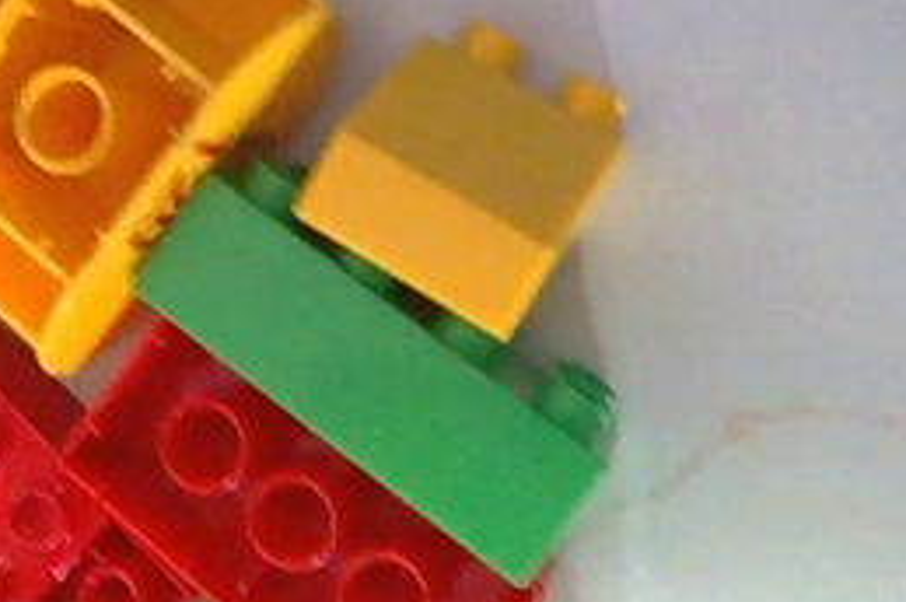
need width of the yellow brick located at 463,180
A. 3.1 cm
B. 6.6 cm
A.
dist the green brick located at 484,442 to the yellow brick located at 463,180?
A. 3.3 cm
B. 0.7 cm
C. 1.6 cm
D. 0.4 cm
A.
